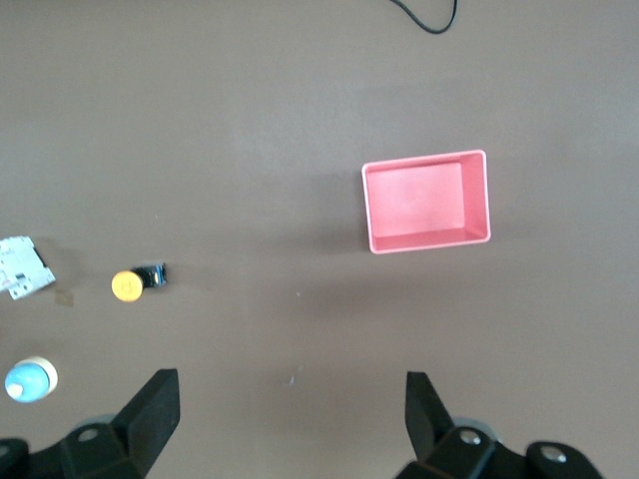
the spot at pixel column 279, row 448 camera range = 59.0cm.
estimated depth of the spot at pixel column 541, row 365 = 55.1cm.
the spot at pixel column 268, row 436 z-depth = 58.8cm.
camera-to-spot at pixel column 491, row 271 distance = 53.6cm.
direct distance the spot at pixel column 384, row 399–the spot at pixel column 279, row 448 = 18.1cm.
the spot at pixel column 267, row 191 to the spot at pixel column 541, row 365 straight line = 46.5cm.
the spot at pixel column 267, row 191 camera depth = 53.7cm.
